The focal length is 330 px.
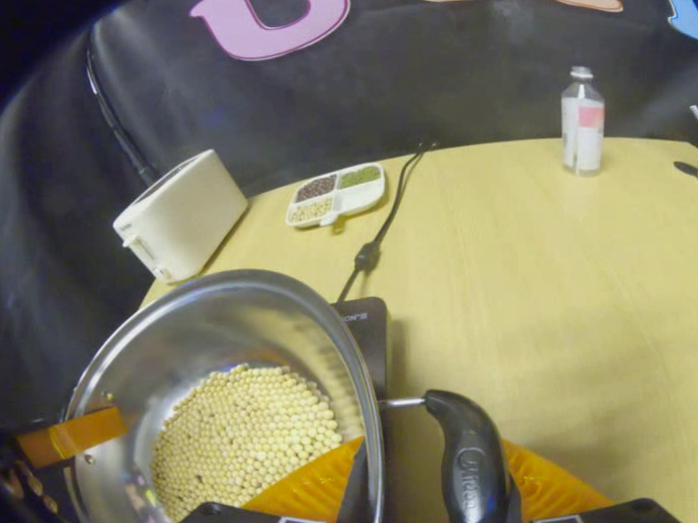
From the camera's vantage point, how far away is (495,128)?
52.3 cm

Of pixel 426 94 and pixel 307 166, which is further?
pixel 307 166

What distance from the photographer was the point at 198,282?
0.222 meters

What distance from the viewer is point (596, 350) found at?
7.67 inches

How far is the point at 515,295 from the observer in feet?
0.890

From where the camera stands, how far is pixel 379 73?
487 millimetres

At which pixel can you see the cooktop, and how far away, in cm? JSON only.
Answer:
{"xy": [367, 323], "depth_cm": 24.1}

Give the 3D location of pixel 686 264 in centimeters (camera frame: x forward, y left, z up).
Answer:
(20.8, -35.3, 1.6)

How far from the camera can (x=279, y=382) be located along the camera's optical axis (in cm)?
20.7

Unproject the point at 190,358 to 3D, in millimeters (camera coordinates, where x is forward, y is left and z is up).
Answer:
(235, 135, -82)

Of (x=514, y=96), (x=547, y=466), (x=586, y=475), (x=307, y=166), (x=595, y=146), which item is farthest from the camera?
(x=307, y=166)

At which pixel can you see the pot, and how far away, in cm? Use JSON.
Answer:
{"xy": [201, 338], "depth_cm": 23.3}

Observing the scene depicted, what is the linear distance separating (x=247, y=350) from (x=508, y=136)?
1.935 ft

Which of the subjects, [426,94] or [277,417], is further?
[426,94]

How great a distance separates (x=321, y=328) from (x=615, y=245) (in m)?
0.325

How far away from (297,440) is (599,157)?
1.721 feet

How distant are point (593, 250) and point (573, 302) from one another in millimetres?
88

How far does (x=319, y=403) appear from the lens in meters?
0.184

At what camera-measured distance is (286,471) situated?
0.502 ft
